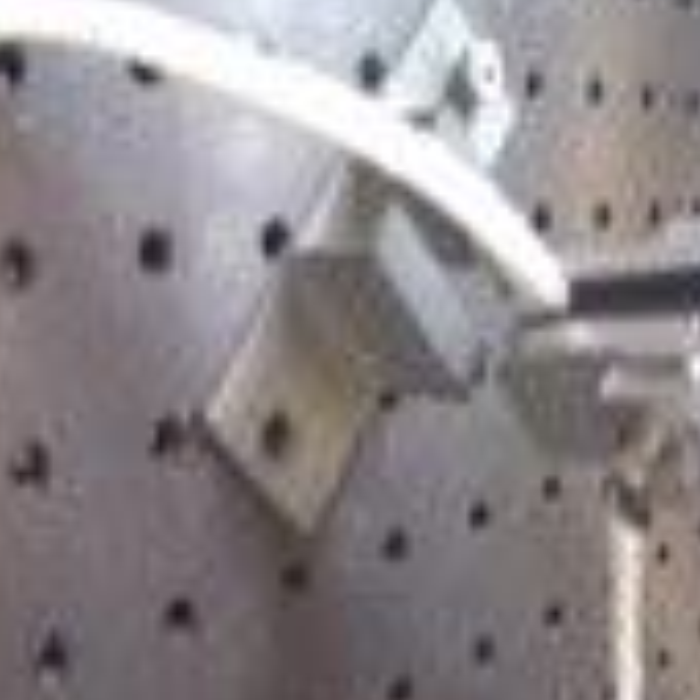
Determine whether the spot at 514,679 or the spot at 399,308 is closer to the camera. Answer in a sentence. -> Comparing the spot at 514,679 and the spot at 399,308, the smaller distance from the camera belongs to the spot at 399,308.
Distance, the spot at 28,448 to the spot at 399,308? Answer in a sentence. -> From the spot at 28,448 to the spot at 399,308 it is 6.7cm.
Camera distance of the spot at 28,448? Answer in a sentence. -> The spot at 28,448 lies at roughly 14.4cm from the camera.
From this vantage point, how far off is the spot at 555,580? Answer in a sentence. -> The estimated depth of the spot at 555,580 from the camera is 21.7cm.
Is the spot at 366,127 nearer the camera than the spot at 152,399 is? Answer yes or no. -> yes
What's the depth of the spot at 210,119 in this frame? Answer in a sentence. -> From the lens, the spot at 210,119 is about 15.6cm away.
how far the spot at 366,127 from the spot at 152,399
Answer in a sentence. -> In the real scene, the spot at 366,127 and the spot at 152,399 are separated by 5.5cm, point to point.
